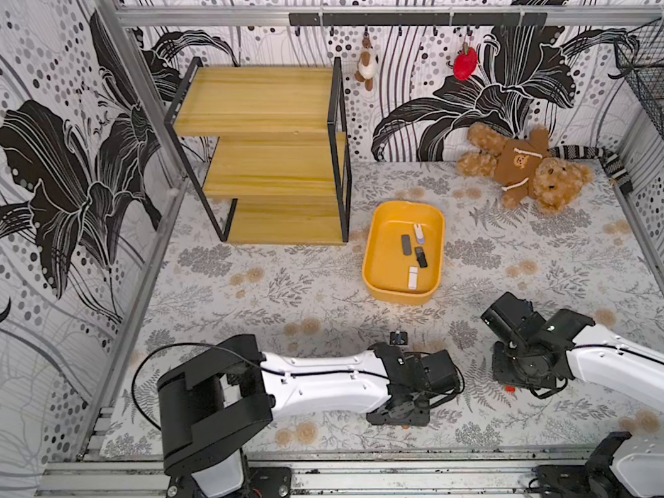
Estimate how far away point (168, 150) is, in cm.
119.8
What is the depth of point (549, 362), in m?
0.606
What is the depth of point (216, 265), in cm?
104.1
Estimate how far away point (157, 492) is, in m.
0.767
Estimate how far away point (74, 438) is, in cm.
86.2
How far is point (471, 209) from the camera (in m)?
1.136
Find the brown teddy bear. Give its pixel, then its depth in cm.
(524, 167), 111.7 cm
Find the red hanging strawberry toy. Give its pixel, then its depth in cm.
(464, 63), 96.1 cm
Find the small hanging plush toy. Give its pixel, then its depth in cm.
(367, 65), 95.7 cm
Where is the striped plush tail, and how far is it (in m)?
(613, 165), 1.231 m
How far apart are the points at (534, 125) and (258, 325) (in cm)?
82.0
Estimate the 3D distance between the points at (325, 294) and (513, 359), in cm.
42.3
